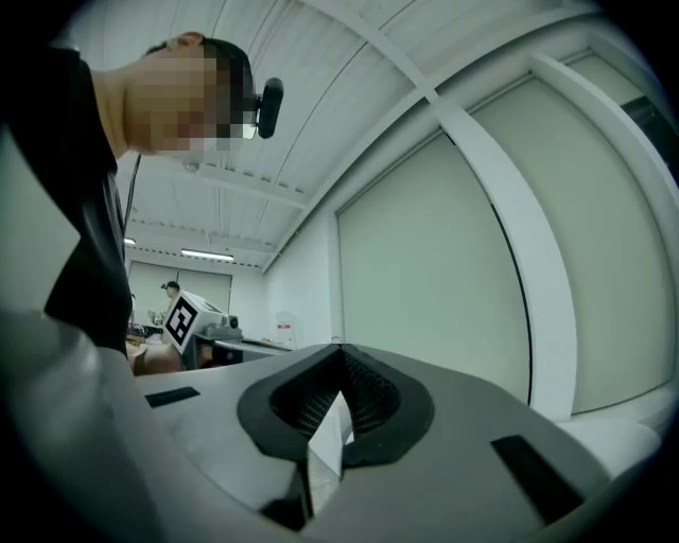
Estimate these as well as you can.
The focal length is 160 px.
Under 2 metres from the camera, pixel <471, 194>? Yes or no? Yes
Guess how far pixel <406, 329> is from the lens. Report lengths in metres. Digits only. 1.119
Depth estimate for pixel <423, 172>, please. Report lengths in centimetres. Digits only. 113.1
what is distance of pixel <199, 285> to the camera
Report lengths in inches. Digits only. 165.9
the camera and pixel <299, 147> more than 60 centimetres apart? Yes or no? Yes
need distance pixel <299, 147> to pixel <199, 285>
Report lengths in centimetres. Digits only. 525.5
